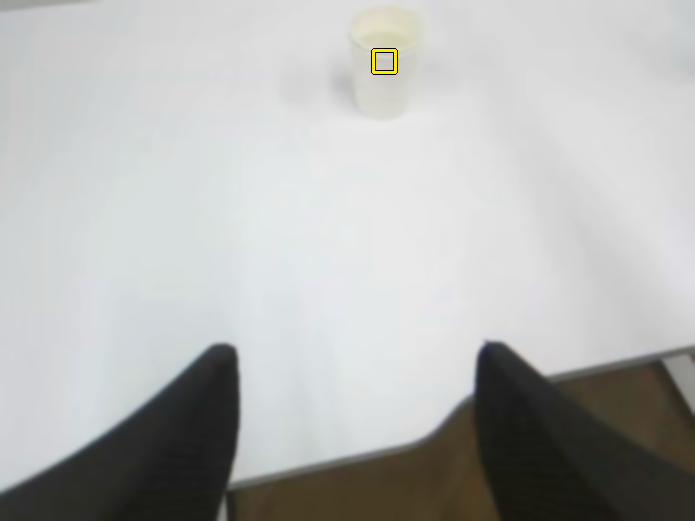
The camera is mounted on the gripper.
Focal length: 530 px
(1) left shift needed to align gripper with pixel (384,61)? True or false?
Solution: False.
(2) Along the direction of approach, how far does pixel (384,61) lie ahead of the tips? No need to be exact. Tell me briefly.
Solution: I'd say 399 mm.
